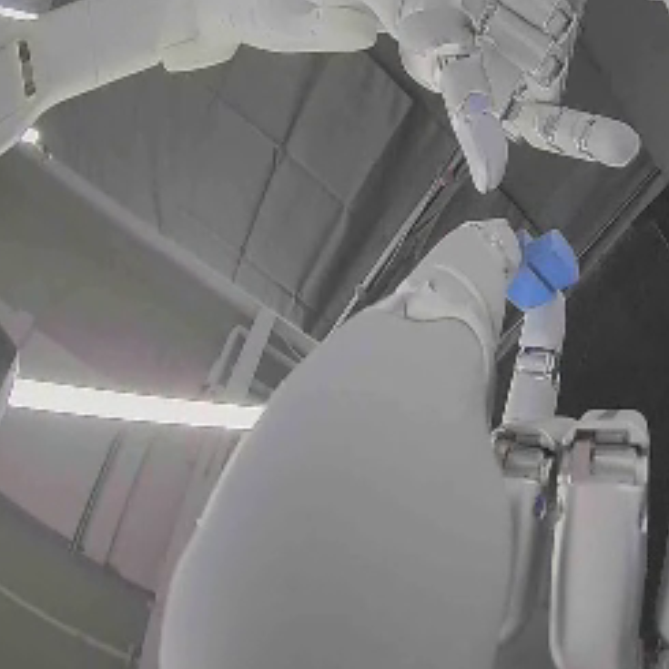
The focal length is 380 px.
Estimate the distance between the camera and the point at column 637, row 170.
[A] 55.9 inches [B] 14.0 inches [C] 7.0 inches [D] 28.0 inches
[D] 28.0 inches

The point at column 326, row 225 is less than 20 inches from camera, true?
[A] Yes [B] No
[B] No

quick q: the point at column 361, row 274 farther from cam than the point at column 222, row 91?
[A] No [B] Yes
[B] Yes

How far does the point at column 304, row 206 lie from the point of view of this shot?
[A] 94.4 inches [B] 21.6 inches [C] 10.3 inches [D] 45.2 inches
[D] 45.2 inches

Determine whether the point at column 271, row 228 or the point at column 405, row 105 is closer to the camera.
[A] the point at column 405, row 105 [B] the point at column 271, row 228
[A] the point at column 405, row 105

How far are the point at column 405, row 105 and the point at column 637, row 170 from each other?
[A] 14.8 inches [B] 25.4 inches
[B] 25.4 inches

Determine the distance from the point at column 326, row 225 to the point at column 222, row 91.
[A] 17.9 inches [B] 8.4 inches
[A] 17.9 inches

